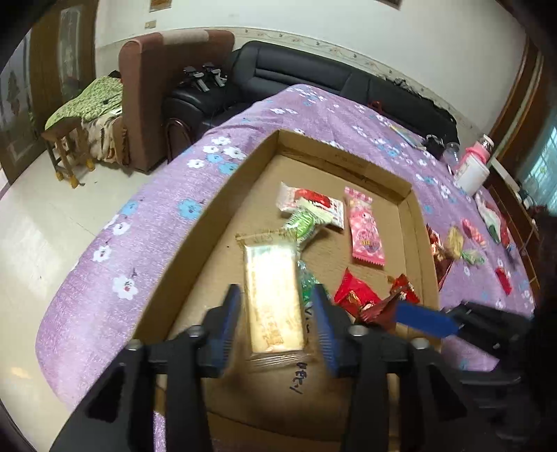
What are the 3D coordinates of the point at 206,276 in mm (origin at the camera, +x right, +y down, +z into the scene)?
(-53, 32, 156)

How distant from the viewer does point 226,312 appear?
0.092 metres

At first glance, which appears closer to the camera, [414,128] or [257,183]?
[257,183]

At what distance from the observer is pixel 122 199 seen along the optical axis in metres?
1.073

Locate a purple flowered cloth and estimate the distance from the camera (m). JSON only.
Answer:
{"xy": [146, 223], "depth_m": 0.165}

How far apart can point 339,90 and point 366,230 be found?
1440mm

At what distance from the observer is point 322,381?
0.404ft

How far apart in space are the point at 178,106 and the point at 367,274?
127.9 centimetres

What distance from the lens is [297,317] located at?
13.4cm

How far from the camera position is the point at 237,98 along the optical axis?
1.232 metres

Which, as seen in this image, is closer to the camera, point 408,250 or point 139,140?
point 408,250

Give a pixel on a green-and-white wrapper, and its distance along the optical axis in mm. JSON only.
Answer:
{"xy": [303, 223], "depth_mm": 180}

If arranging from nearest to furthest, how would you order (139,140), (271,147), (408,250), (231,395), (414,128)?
1. (231,395)
2. (408,250)
3. (271,147)
4. (139,140)
5. (414,128)

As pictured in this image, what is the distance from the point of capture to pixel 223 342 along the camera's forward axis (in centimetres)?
7.3

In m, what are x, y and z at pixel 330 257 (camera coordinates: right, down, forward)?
(0.049, 0.022, 0.191)

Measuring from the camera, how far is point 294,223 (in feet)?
0.588

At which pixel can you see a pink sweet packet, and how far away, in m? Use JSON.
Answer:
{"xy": [366, 229], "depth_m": 0.199}

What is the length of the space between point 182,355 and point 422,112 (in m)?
1.786

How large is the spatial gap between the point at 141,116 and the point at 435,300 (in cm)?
137.3

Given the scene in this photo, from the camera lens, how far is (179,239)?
164mm

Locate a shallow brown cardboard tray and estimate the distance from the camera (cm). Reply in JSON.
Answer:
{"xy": [223, 205], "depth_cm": 17.3}
